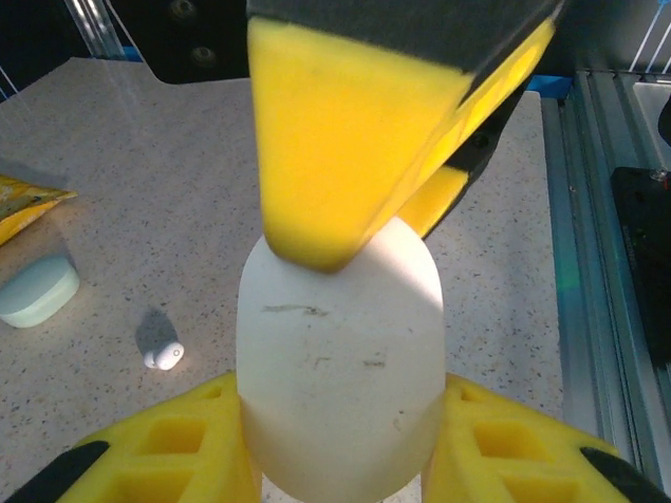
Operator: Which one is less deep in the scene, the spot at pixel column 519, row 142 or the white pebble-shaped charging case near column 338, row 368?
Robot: The white pebble-shaped charging case near column 338, row 368.
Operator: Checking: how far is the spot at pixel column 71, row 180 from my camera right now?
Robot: 43.5 centimeters.
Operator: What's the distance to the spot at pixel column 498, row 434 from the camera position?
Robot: 6.8 centimeters.
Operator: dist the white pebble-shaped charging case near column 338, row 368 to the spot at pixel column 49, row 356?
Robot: 30.9 centimeters.
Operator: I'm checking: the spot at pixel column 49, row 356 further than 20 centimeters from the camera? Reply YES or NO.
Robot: YES.
